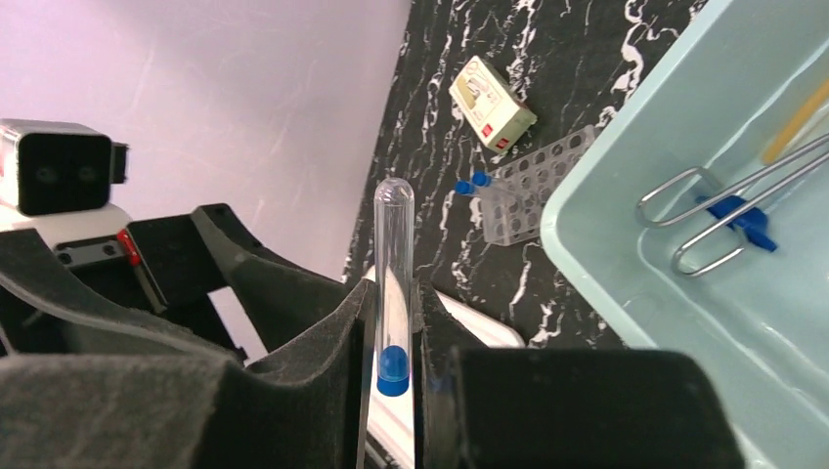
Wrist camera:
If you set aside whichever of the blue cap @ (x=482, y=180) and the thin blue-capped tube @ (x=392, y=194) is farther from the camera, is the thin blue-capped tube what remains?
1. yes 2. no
1
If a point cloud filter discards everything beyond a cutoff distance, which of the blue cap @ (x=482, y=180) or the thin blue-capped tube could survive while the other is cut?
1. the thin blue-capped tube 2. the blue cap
1
